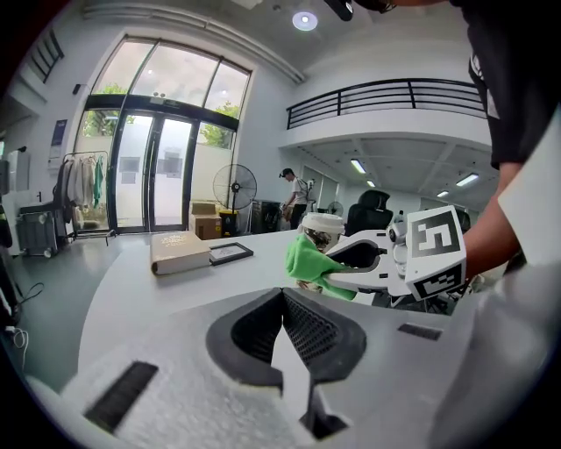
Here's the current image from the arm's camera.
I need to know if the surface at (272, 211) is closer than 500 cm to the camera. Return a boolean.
true
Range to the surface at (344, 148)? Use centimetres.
317.4 cm
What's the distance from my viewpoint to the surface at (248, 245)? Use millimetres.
546 mm
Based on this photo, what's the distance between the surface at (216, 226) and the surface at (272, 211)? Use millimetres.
1202 mm
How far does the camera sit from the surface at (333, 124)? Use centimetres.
226.1 cm
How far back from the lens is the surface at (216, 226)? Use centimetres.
225.4 cm
